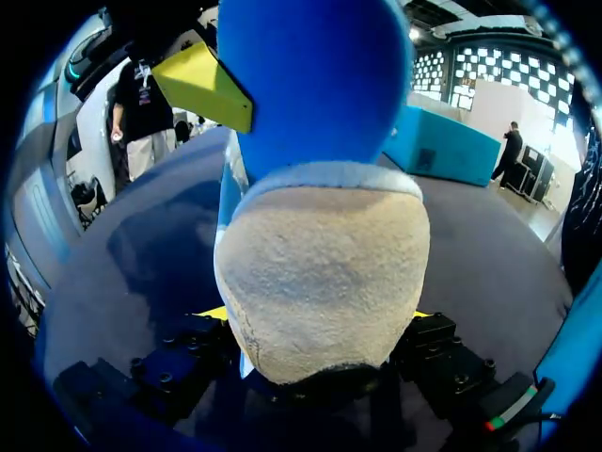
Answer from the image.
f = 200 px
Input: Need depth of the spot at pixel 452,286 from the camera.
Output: about 0.155 m
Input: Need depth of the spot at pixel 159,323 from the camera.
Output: about 0.111 m
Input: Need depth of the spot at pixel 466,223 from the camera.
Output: about 0.241 m
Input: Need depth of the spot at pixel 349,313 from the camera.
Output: about 0.054 m
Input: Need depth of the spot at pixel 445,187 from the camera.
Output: about 0.336 m
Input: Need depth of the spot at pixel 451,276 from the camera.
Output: about 0.166 m
